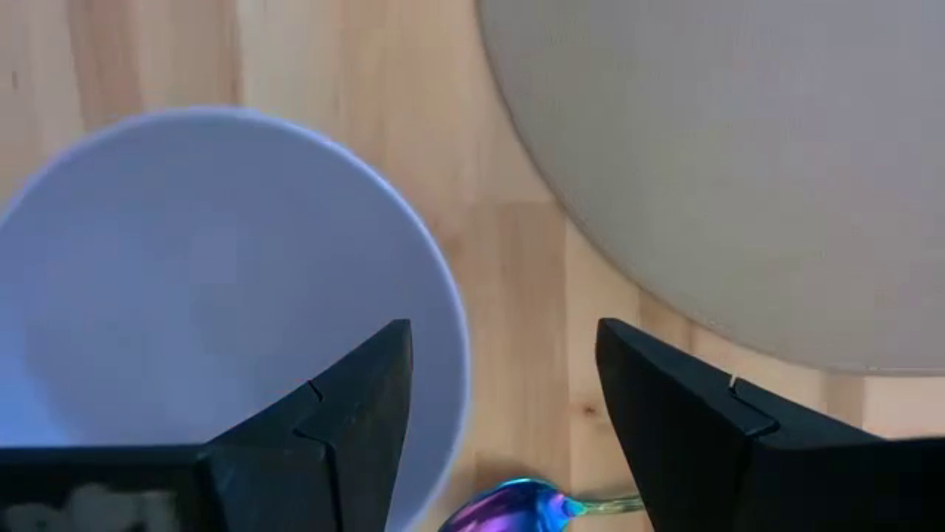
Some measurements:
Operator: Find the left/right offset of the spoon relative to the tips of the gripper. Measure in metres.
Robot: 0.013 m to the right, more or less.
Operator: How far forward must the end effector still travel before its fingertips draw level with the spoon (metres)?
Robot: Around 0.065 m to go.
